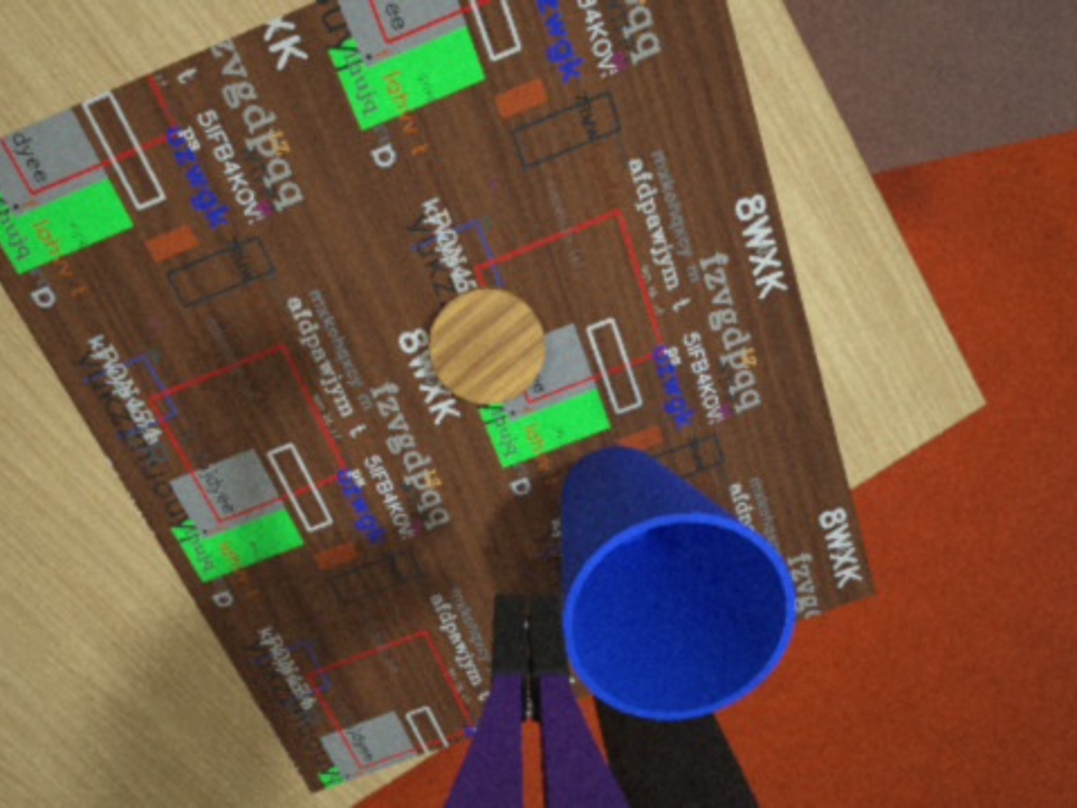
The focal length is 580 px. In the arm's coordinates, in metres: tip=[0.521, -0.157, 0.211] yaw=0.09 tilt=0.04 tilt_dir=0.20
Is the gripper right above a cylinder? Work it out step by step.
Cylinder: pixel (488, 344)
Going straight down, the gripper lands at: (508, 448)
Offset right in the picture ≈ -0.010 m
Offset up in the picture ≈ 0.055 m
Picture right, in the arm's axes = (cos(yaw), sin(yaw)) = (cos(0.09), sin(0.09)) = (0.996, 0.090)
Picture up, in the arm's axes = (-sin(yaw), cos(yaw)) = (-0.090, 0.996)
Move = offset right · picture right + offset up · picture up = -0.010 · (0.996, 0.090) + 0.055 · (-0.090, 0.996) = (-0.015, 0.054) m
New position = tip + move = (0.521, -0.157) + (-0.015, 0.054) = (0.506, -0.103) m
Length of the move = √((-0.015)² + 0.054²) = 0.056 m
Lined up (within 0.02 m)? 0.056 ≥ 0.02, so no
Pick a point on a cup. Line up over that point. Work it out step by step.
Cup: pixel (665, 591)
Going straight down, the gripper lands at: (508, 448)
Offset right in the picture ≈ 0.068 m
Offset up in the picture ≈ -0.051 m
Picture right, in the arm's axes = (cos(yaw), sin(yaw)) = (cos(0.09), sin(0.09)) = (0.996, 0.090)
Picture up, in the arm's axes = (-sin(yaw), cos(yaw)) = (-0.090, 0.996)
Move = offset right · picture right + offset up · picture up = 0.068 · (0.996, 0.090) + (-0.051) · (-0.090, 0.996) = (0.072, -0.045) m
New position = tip + move = (0.521, -0.157) + (0.072, -0.045) = (0.593, -0.202) m
Length of the move = √(0.072² + (-0.045)²) = 0.085 m
Lined up before the move (within 0.02 m)? 0.085 ≥ 0.02, so no
